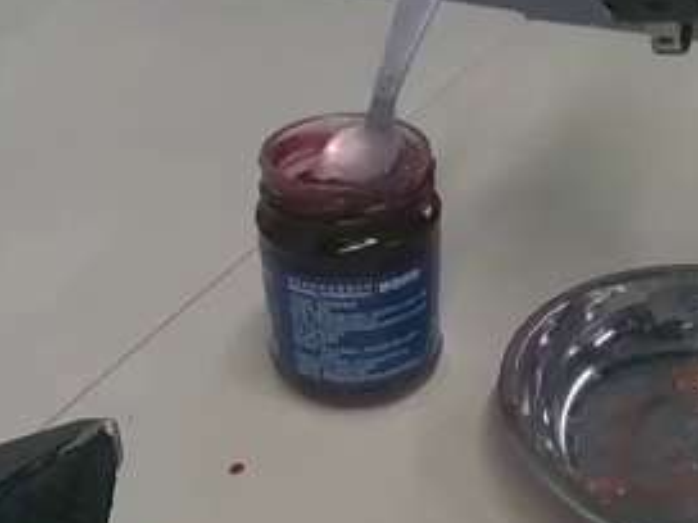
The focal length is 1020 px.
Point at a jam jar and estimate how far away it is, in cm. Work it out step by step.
Position in the image: (347, 249)
Endpoints: (263, 260), (437, 260)
Size in the image = 437 - 263 = 174 px
Actual size ~ 5.2 cm
Distance from the camera = focal length * actual size / size in the image = 1020 * 5.2 / 174 = 30.5 cm
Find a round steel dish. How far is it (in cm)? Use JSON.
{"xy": [668, 393], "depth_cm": 31.9}
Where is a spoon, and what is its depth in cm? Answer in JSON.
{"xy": [365, 149], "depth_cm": 29.6}
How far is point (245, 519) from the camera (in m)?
0.286
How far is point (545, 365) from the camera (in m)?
0.313
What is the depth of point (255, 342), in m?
0.354
